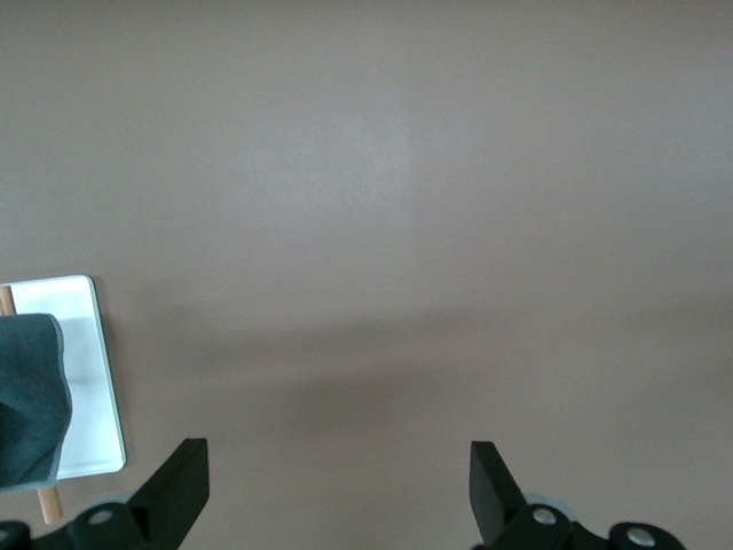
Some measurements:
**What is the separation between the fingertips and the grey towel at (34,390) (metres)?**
approx 0.400 m

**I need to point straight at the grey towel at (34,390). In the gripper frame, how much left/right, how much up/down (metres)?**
left by 0.308 m / down by 0.064 m

